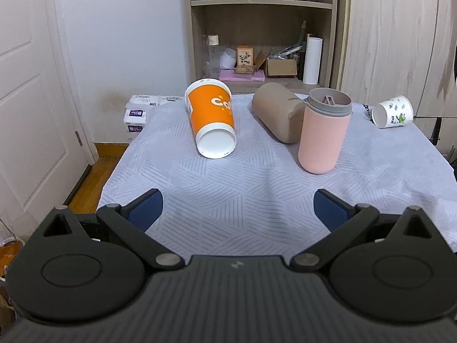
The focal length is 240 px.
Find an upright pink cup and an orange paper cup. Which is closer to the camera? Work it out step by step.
Upright pink cup: pixel (323, 133), depth ≈ 28.6 cm
Orange paper cup: pixel (211, 118), depth ≈ 34.6 cm
Depths: 28.6 < 34.6
Answer: upright pink cup
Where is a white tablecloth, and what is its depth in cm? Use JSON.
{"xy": [249, 181], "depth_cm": 31.9}
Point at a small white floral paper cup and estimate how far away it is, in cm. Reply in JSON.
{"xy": [393, 111], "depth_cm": 40.5}
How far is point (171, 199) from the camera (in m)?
0.290
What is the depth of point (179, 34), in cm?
104.9
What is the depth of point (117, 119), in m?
1.323
